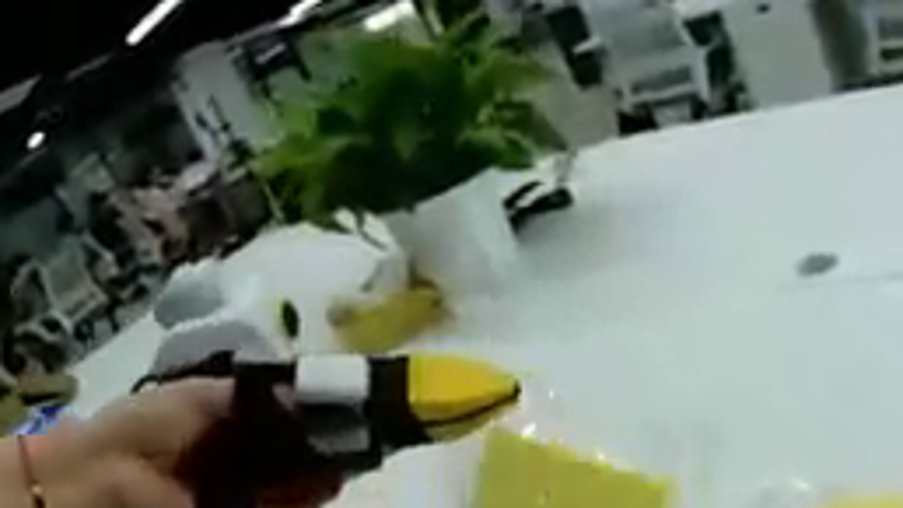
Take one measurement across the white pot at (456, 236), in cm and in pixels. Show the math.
Real span ≈ 11.9 cm
Edges: (416, 265), (505, 224)
Span in the image = √((505 - 416)² + (265 - 224)²) = 98 px
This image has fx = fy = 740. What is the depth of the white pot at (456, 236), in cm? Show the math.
Depth = focal length × real span / span in the image = 740 × 11.9 / 98 = 89.9 cm
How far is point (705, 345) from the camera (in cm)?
56.7
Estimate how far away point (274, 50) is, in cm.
529.3
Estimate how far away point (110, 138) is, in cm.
520.6
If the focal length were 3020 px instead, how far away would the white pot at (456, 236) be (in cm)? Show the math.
Depth = focal length × real span / span in the image = 3020 × 11.9 / 98 = 366.7 cm
